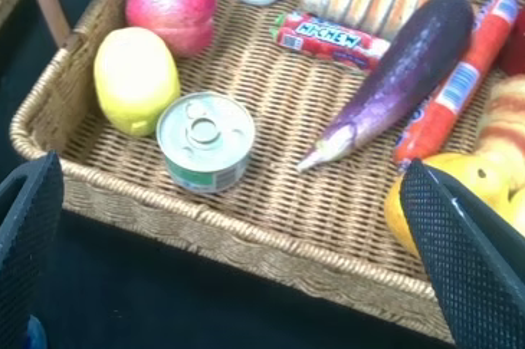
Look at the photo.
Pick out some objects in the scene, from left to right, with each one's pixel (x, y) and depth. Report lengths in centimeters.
- yellow lemon: [135, 73], 32.6 cm
- silver tin can: [204, 140], 32.0 cm
- red sausage package: [305, 33], 38.4 cm
- yellow lemon: [481, 175], 25.5 cm

